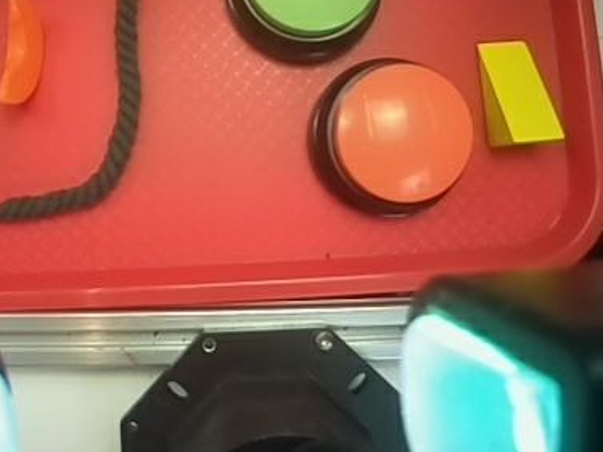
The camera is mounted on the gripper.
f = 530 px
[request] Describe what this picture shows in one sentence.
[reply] A red tray holds a dark rope, two round push buttons, a yellow wedge-shaped block and part of an orange object, with a metal rail and black equipment in front of it.
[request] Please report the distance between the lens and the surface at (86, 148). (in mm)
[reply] Looks like 300 mm.
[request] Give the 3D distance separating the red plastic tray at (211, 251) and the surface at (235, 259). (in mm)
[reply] That's roughly 15 mm.
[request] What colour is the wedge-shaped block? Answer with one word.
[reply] Yellow
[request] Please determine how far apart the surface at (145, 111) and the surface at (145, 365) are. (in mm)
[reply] They're about 152 mm apart.
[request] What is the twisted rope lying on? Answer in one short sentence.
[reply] The rope is lying on a tray.
